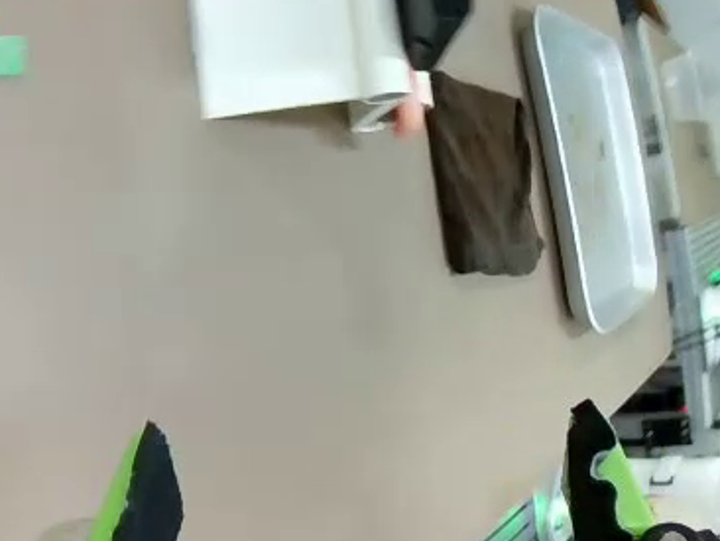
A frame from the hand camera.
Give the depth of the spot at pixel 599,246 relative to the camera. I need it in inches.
Close to 32.5 inches.
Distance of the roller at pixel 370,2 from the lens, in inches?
Maybe 14.2 inches.
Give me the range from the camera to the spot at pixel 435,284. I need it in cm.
53.7 centimeters, roughly.
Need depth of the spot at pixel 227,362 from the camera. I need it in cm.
It's roughly 37.2 centimeters from the lens.
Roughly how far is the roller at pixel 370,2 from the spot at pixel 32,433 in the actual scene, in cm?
Just about 27.3 centimeters.
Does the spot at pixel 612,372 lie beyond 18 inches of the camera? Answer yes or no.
Yes.
